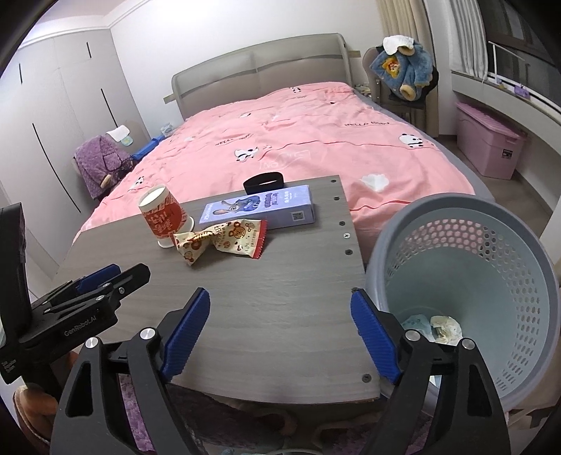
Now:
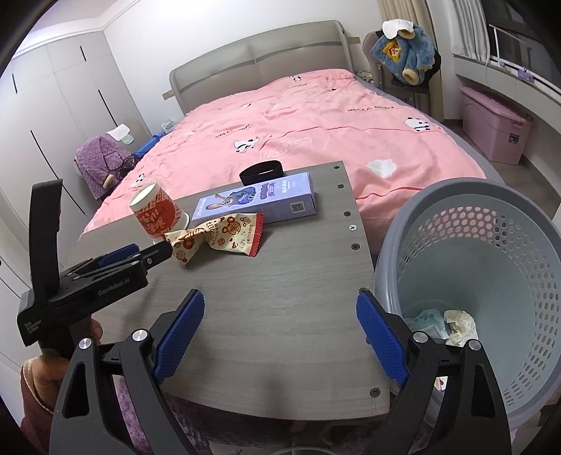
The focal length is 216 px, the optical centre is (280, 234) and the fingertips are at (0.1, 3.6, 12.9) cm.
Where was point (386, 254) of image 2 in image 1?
[376, 261]
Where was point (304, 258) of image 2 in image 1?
[303, 261]
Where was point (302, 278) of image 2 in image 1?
[301, 278]
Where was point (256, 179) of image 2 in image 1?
[259, 188]
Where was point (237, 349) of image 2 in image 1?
[241, 340]
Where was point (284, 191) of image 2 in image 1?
[286, 201]
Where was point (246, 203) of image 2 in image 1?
[251, 210]
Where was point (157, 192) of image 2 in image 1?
[166, 195]
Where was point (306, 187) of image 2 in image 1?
[306, 198]
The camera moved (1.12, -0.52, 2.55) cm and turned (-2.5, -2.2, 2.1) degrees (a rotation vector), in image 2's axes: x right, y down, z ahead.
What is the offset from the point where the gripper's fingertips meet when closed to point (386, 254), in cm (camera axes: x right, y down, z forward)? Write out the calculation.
In image 1: (376, 261)
Lens distortion: small
Without the rotation = (376, 261) rotated by (2.5, 2.2, -2.1) degrees = (386, 248)
Disparity in y = 248 − 254 = -6 px, too small to triangulate
Depth by eye ≈ 15.8 cm
Right of the camera ≈ 8.5 cm
Down from the camera ≈ 1.6 cm
From the fingertips = (right, down, depth) − fingertips = (8.5, 1.6, 15.8) − (0.1, 3.6, 12.9) = (8.4, -2.0, 2.9) cm
Between the fingers? no
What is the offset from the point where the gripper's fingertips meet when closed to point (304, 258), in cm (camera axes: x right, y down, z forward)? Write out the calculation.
In image 1: (303, 261)
Lens distortion: small
Without the rotation = (303, 261) rotated by (2.5, 2.2, -2.1) degrees = (312, 251)
Disparity in x = 312 − 304 = 8 px, too small to triangulate
Depth by eye ≈ 20.9 cm
Right of the camera = (x − centre x) × depth ÷ focal length = (304 − 280) × 20.9 ÷ 216 = 2.3 cm
Down from the camera = (y − centre y) × depth ÷ focal length = (258 − 234) × 20.9 ÷ 216 = 2.3 cm
From the fingertips = (right, down, depth) − fingertips = (2.3, 2.3, 20.9) − (0.1, 3.6, 12.9) = (2.2, -1.3, 8.0) cm
Between the fingers? no
